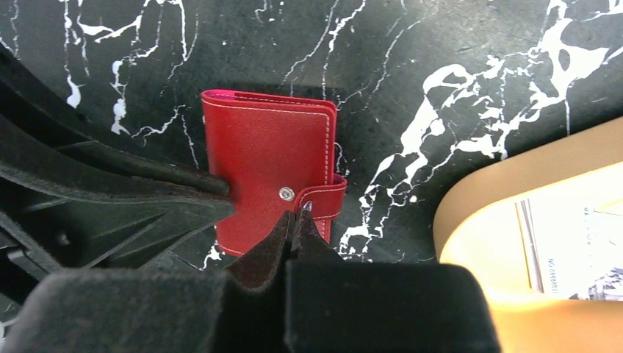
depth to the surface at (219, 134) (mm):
174
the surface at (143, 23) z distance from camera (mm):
175
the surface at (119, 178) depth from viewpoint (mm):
133
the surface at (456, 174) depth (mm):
172
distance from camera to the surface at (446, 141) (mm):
166
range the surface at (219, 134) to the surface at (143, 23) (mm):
75
